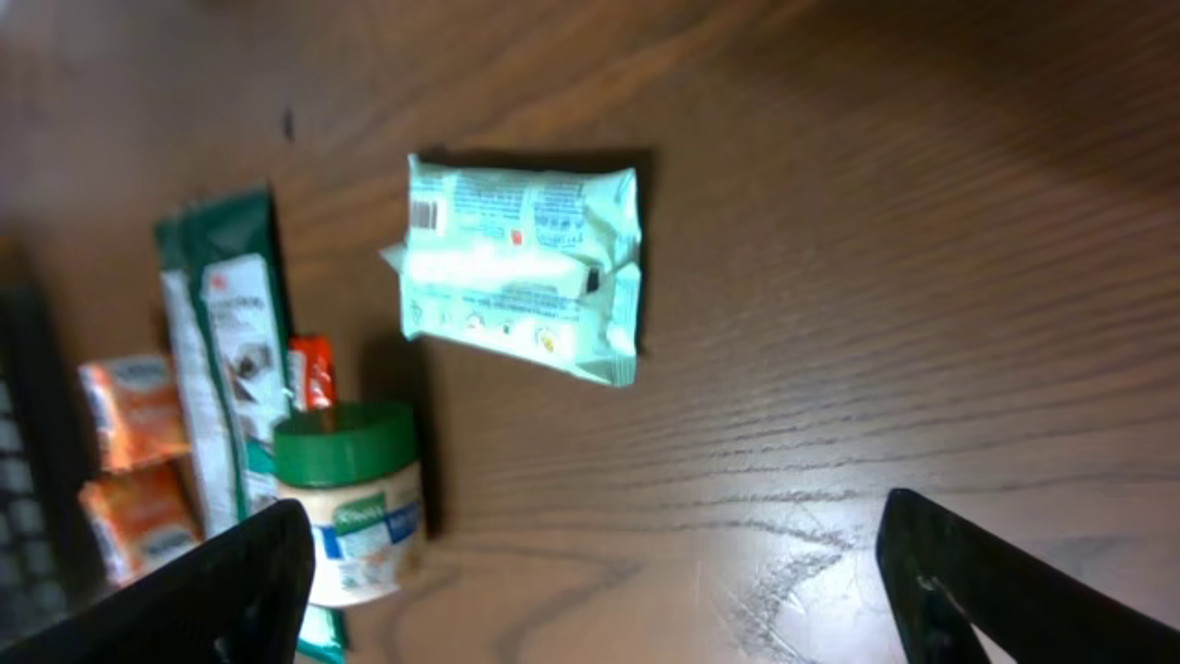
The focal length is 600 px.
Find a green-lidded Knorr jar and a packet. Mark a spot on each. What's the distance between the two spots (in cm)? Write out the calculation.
Green-lidded Knorr jar: at (345, 445), depth ≈ 26.5 cm
Packet: at (513, 259), depth ≈ 23.9 cm
Gap across the image ≈ 11.1 cm
Depth gap = 26.5 - 23.9 = 2.6 cm
Straight-line distance = √(gap across the image² + depth gap²) = √(11.1² + 2.6²) = 11.4 cm
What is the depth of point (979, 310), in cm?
17.9
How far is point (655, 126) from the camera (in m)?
0.223
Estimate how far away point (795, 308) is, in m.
0.207
